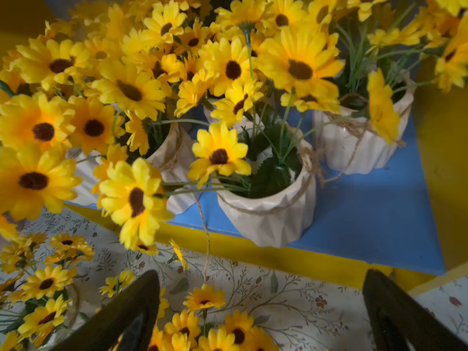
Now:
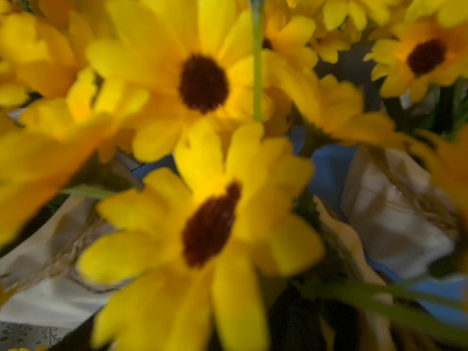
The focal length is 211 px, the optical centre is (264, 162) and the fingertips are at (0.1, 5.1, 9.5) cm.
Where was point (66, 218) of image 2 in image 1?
[169, 143]
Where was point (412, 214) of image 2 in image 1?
[334, 126]
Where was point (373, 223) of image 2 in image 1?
[323, 138]
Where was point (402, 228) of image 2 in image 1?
[333, 135]
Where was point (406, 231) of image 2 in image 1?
[335, 136]
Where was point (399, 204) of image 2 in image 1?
[328, 123]
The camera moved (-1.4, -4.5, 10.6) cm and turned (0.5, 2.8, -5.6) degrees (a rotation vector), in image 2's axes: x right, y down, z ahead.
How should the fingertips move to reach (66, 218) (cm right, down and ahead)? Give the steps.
Same point in image 1: (169, 143)
Lens distortion: small
Corrected for the turn = (169, 143) rotated by (-0.5, -2.8, 5.6) degrees = (159, 135)
Disparity in x = 159 − 66 = 93 px
Pixels from centre = 159 − 264 = -105 px
Depth = (focal length × move right − pixels from centre × move ahead) / disparity = (211 × (-1.4) − (-105) × 10.6) / 93 = (-295.4 − (-1113)) / 93 = 817.6 / 93 = 8.8 cm
Right of the camera = (x − centre x) × depth / focal length = (66 − 264) × 8.8 / 211 = -8.3 cm
Down from the camera = (y − centre y) × depth / focal length = (218 − 162) × 8.8 / 211 = 2.3 cm
Offset = (right, down, depth) − fingertips = (-8.3, 2.3, 8.8) − (0.1, 5.1, 9.5) = (-8.4, -2.8, -0.7) cm
Between the fingers? no
